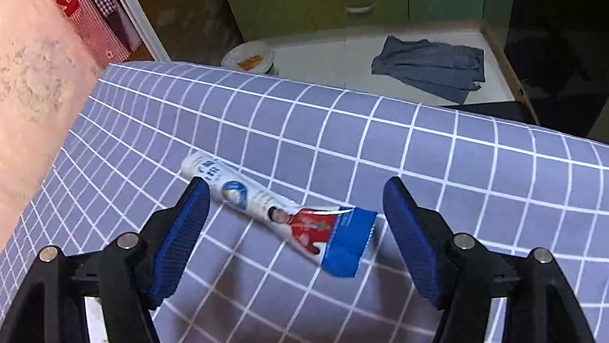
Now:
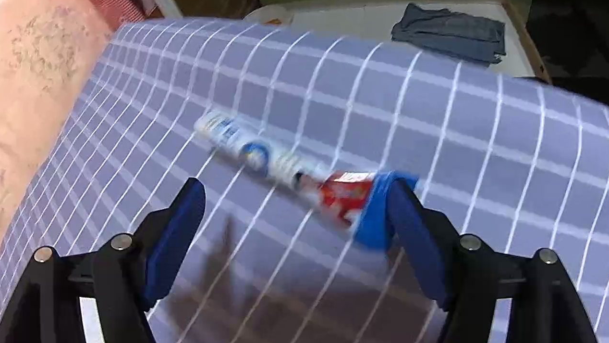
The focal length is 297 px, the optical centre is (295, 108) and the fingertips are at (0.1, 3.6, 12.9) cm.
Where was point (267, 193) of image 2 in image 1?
[246, 226]
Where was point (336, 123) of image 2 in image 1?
[306, 164]
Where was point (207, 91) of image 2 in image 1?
[191, 132]
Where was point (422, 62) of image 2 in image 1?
[384, 108]
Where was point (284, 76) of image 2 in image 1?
[259, 121]
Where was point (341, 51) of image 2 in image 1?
[311, 98]
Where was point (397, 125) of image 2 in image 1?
[359, 167]
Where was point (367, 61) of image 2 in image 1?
[333, 108]
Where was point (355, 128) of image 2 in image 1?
[322, 170]
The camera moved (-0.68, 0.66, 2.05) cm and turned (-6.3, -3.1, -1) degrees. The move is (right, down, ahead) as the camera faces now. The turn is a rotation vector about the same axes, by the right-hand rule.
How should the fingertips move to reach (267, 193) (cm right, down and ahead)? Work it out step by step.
Same point in image 1: (246, 226)
Lens distortion: small
With the camera's turn undone = (246, 226) rotated by (6.3, 3.1, 1) degrees = (262, 188)
Parallax in x = 262 − 267 = -5 px, too small to triangulate
Depth ≈ 16.1 cm
Right of the camera ≈ -1.5 cm
Down from the camera ≈ 4.8 cm
From the fingertips = (right, down, depth) − fingertips = (-1.5, 4.8, 16.1) − (0.1, 3.6, 12.9) = (-1.6, 1.2, 3.2) cm
Is that point where the fingertips would close? no
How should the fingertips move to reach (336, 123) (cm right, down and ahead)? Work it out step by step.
Same point in image 1: (306, 164)
Lens distortion: small
With the camera's turn undone = (306, 164) rotated by (6.3, 3.1, 1) degrees = (321, 131)
Parallax in x = 321 − 336 = -15 px
Pixels from centre = 321 − 295 = 26 px
Depth = (focal length × move right − pixels from centre × move ahead) / parallax = (297 × (-0.68) − 26 × 2.05) / (-15) = (-201.96 − 53.3) / (-15) = -255.26 / (-15) = 17.0 cm
Right of the camera = (x − centre x) × depth / focal length = (336 − 295) × 17.0 / 297 = 2.3 cm
Down from the camera = (y − centre y) × depth / focal length = (123 − 108) × 17.0 / 297 = 0.9 cm
From the fingertips = (right, down, depth) − fingertips = (2.3, 0.9, 17.0) − (0.1, 3.6, 12.9) = (2.2, -2.7, 4.1) cm
Is that point where the fingertips would close? no
